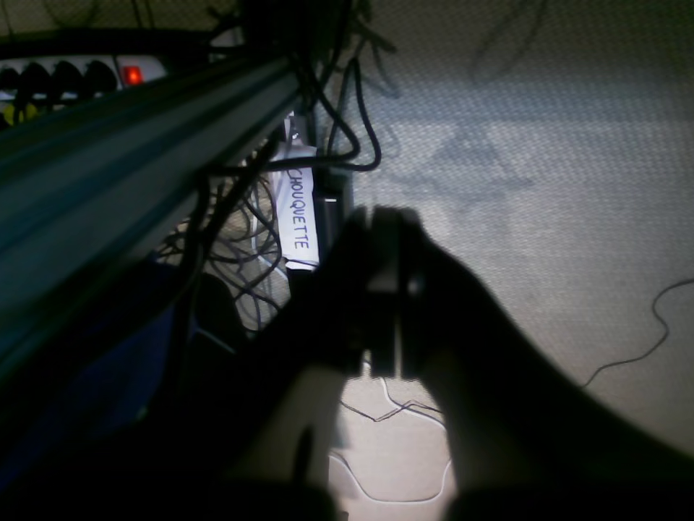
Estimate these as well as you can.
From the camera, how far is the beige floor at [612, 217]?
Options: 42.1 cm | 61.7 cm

61.7 cm

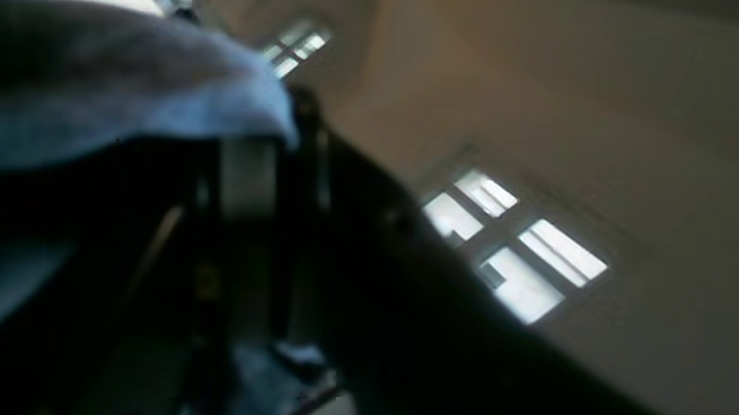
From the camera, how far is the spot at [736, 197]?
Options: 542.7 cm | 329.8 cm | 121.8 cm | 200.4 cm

200.4 cm

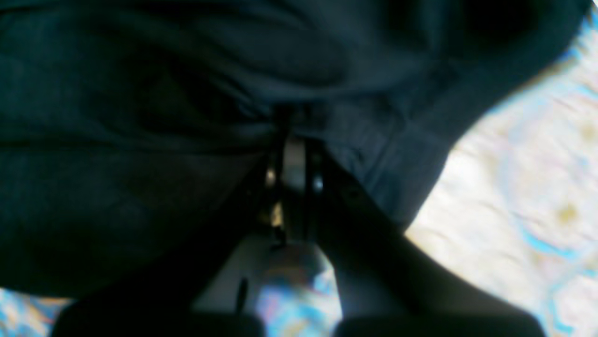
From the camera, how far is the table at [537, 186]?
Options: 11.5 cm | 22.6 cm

11.5 cm

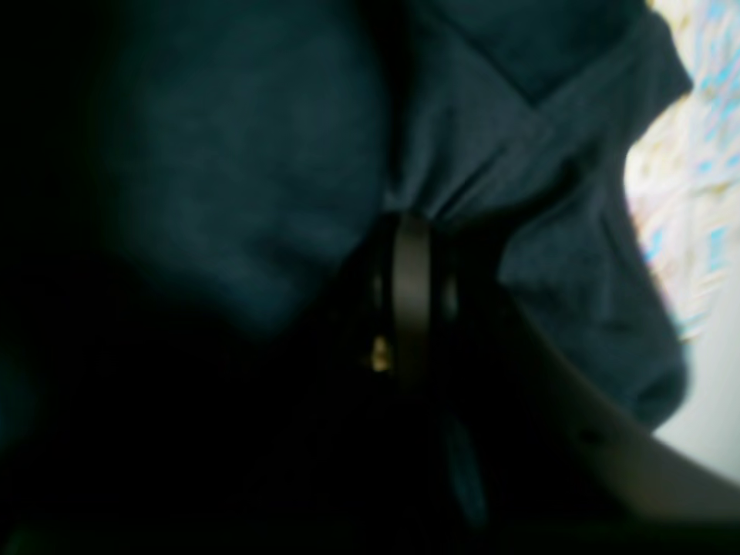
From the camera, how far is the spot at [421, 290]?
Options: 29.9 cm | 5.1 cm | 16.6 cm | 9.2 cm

9.2 cm

